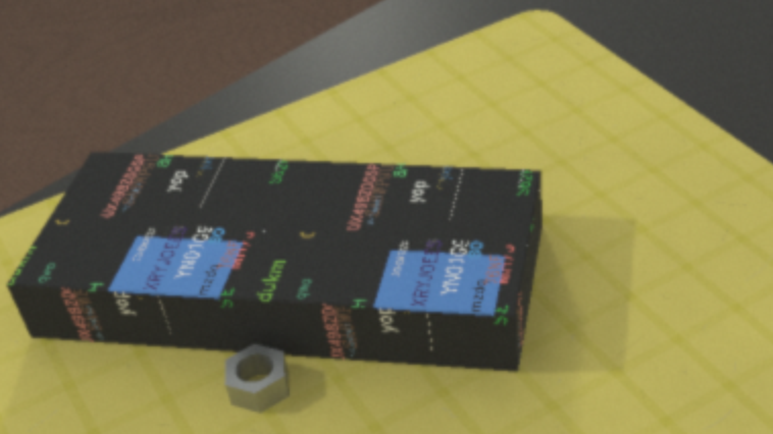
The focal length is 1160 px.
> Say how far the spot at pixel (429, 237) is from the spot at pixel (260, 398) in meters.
0.10
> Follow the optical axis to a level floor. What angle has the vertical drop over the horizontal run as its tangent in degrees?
39
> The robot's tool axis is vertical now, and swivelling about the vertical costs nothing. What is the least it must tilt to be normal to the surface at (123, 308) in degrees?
90
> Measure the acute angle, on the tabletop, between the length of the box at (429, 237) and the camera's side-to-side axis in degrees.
12
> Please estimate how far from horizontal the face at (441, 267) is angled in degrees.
0
